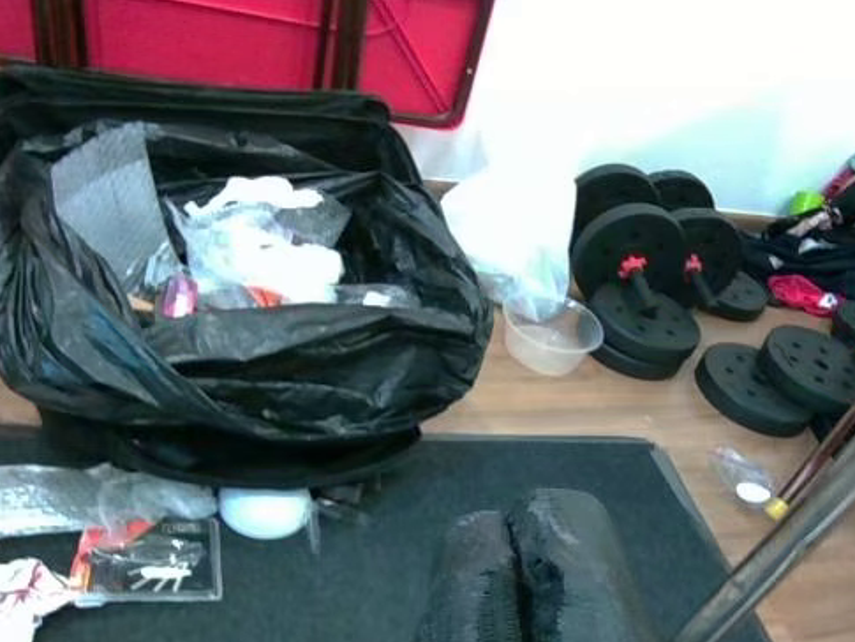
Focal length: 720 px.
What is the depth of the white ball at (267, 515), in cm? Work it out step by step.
Physical span ≈ 8.8 cm
Edges: (221, 515), (311, 515)
Span in the image = 311 - 221 = 90 px
Distance from the camera = focal length * physical span / span in the image = 720 * 8.8 / 90 = 70.4 cm
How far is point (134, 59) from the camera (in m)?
0.953
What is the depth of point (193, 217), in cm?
76.0
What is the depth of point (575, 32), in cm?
115.4
